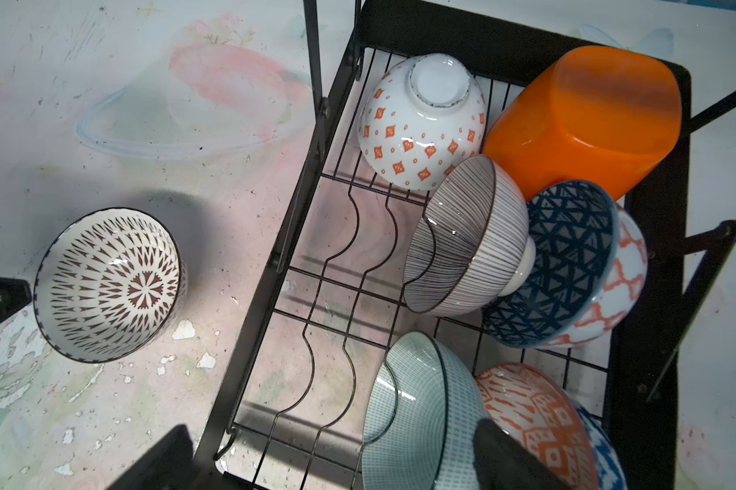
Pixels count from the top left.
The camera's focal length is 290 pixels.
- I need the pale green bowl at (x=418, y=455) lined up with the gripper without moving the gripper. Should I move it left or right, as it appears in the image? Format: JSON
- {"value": "left"}
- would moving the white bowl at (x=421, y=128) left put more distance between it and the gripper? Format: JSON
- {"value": false}
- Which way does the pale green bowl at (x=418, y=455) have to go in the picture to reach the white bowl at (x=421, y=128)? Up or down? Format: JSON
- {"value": "up"}
